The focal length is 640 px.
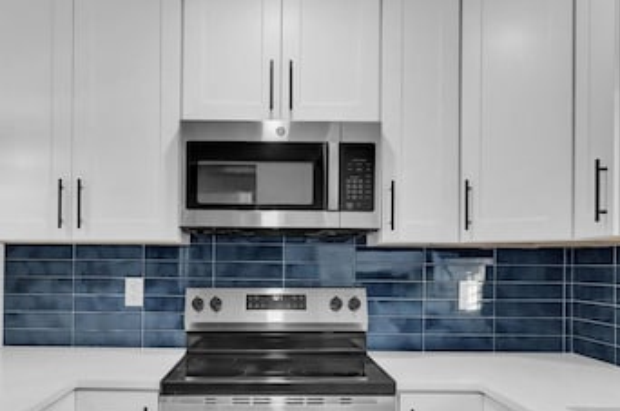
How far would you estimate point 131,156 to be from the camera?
2.32 meters

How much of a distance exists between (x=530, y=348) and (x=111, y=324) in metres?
1.73

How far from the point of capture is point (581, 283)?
2615 millimetres

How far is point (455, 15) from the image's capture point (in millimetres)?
2448

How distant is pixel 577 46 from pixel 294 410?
1436mm

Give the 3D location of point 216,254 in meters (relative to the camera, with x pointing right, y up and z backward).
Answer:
(-0.39, -0.20, -2.61)

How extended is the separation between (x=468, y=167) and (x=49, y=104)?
1.52m

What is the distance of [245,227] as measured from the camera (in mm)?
2279

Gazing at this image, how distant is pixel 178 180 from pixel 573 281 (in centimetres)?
163

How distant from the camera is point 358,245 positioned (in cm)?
267

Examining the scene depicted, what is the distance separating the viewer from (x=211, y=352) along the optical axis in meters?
2.50

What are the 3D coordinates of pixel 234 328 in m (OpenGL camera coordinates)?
(-0.31, -0.50, -2.55)

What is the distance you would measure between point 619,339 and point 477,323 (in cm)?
53

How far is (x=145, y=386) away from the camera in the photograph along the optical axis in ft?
6.40

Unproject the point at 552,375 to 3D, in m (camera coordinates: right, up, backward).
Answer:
(0.79, -0.56, -2.13)

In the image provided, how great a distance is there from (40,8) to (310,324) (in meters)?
1.57

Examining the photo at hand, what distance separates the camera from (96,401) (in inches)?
76.7

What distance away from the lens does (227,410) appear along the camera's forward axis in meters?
1.93
